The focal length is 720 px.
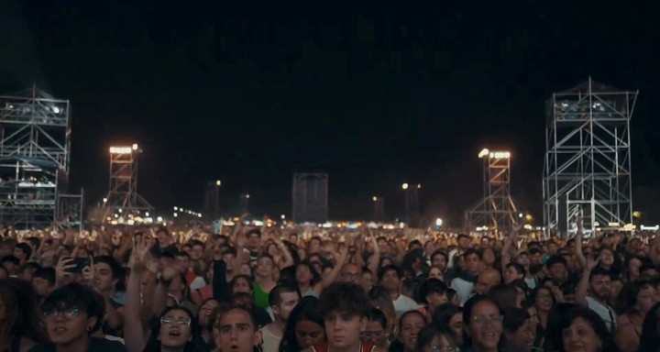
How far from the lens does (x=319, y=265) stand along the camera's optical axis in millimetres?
10195

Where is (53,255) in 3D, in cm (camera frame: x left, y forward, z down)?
(411, 1076, 118)

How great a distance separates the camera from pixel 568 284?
8.49 metres

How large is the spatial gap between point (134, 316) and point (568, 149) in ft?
90.0

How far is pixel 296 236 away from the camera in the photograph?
1798cm

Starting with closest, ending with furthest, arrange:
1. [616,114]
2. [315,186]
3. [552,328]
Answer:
[552,328]
[616,114]
[315,186]

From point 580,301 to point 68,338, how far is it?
5.34 meters

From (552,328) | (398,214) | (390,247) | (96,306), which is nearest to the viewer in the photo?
(96,306)

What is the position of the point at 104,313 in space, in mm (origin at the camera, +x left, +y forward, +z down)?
(1538, 4926, 933)

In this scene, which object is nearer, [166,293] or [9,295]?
[9,295]

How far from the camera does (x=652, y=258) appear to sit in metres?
12.1

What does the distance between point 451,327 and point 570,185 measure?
84.4ft

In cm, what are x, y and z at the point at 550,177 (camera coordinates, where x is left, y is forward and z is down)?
(-878, 2881, 5)

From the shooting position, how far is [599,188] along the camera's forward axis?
31.3 m

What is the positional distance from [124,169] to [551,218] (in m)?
21.7

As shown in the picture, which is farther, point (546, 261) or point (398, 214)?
point (398, 214)

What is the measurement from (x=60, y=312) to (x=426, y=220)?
194 feet

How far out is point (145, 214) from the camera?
50.7 meters

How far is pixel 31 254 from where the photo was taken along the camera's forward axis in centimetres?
1138

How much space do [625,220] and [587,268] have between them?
27.0 metres

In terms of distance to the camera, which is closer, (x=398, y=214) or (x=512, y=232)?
(x=512, y=232)

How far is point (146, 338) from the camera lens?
6.00 m

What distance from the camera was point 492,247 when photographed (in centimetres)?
1302
